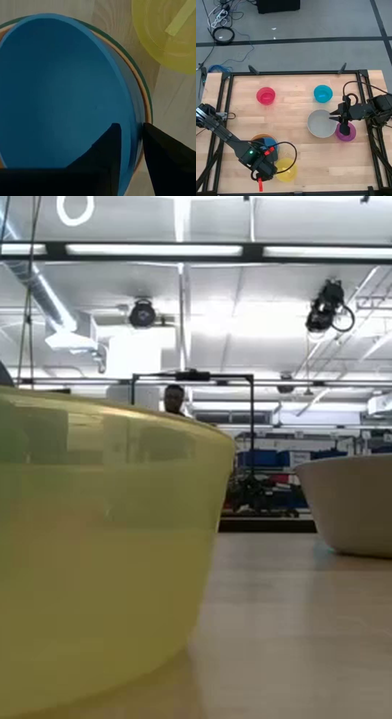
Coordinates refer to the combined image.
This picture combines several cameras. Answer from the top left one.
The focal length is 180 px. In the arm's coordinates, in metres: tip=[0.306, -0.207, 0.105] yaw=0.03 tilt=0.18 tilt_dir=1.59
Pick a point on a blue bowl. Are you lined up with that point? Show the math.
Blue bowl: at (55, 86)
Spot straight below the gripper: (133, 130)
Gap right in the image ≈ -0.064 m
Gap up in the image ≈ 0.024 m
Image right, in the arm's axes = (cos(yaw), sin(yaw)) = (cos(0.03), sin(0.03)) = (1.000, 0.030)
Image up, in the arm's axes = (-sin(yaw), cos(yaw)) = (-0.030, 1.000)
Move = gap right × image right + gap up × image up = -0.064 × (1.000, 0.030) + 0.024 × (-0.030, 1.000) = (-0.065, 0.022) m
Goal = tip + move = (0.306, -0.207) + (-0.065, 0.022) = (0.241, -0.185) m
Distance to move = √((-0.065)² + 0.022²) = 0.069 m
Lined up (within 0.02 m)? 0.069 ≥ 0.02, so no
